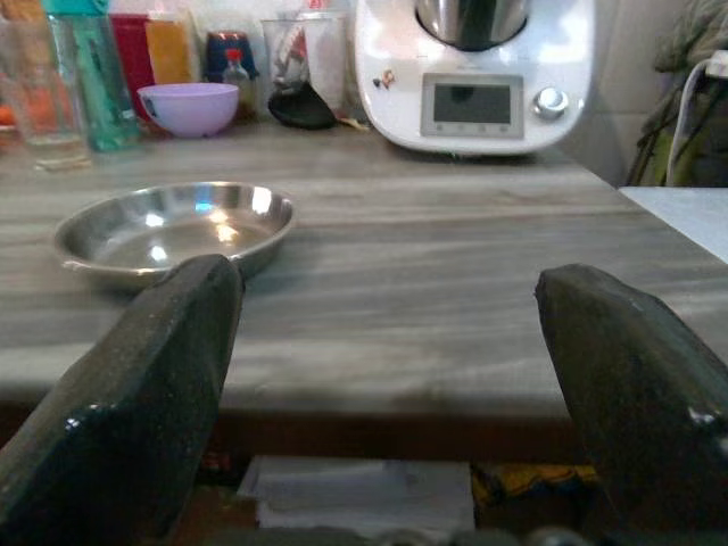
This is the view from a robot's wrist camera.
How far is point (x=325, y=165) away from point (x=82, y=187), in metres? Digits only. 0.252
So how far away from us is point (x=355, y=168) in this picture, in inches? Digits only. 20.8
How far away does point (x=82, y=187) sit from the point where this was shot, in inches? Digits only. 18.2
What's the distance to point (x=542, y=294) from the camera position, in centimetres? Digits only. 10.4
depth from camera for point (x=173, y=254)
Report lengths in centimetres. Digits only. 31.7
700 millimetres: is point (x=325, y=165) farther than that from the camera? No
